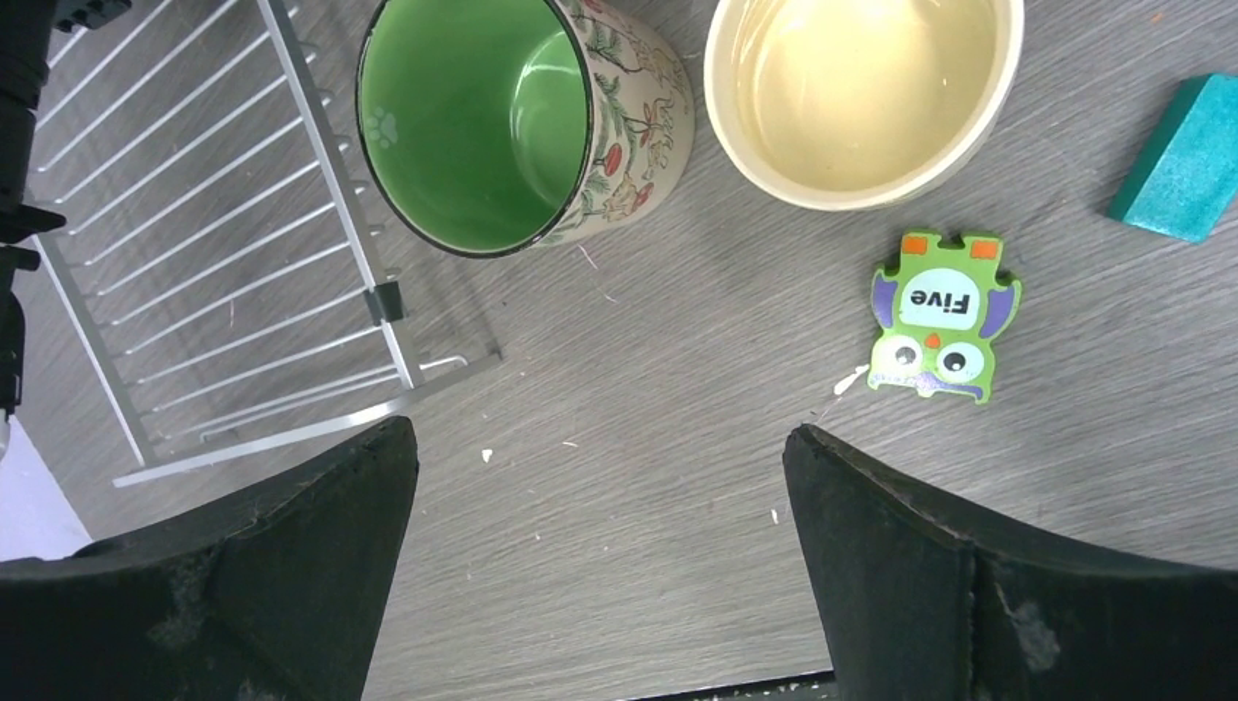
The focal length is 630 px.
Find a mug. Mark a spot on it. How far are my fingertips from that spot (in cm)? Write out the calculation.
Where the fingertips would meet: pixel (598, 435), depth ~ 14.9 cm
Mug: pixel (857, 86), depth ~ 26.1 cm
Ahead = object depth - fingertip depth = 26.1 - 14.9 = 11.2 cm
Right of the fingertips ~ 10.5 cm
Down from the fingertips ~ -13.1 cm
Total distance = sqrt(ahead**2 + right**2 + down**2) = sqrt(11.2**2 + 10.5**2 + (-13.1)**2) = 20.2 cm
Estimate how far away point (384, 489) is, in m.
0.13
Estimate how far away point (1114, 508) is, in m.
0.27
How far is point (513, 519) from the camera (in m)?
0.42
